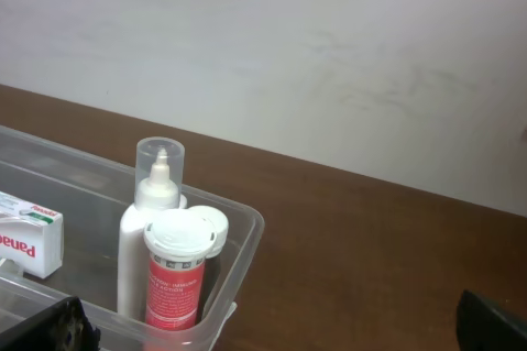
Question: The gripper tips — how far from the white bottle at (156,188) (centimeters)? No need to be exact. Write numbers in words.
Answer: Fifteen centimetres

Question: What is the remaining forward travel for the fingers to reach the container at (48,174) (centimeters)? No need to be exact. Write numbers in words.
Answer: Twenty centimetres

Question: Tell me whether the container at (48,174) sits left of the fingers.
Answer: Yes

